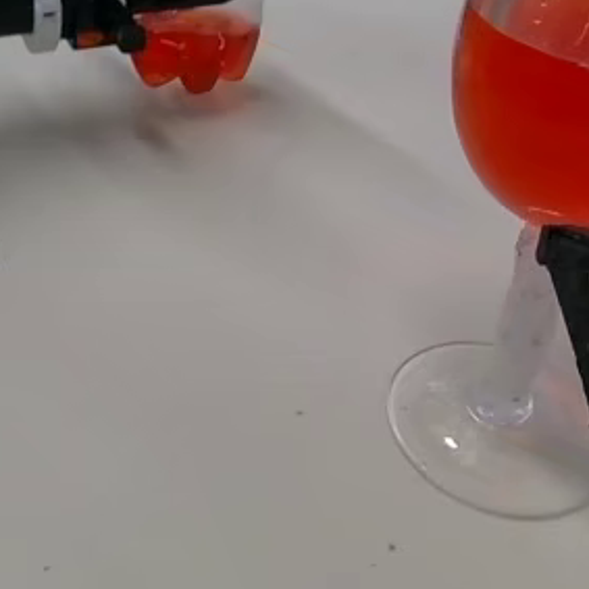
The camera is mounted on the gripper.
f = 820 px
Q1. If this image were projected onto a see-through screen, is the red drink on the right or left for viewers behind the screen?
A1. right

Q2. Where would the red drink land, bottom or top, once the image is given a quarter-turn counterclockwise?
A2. bottom

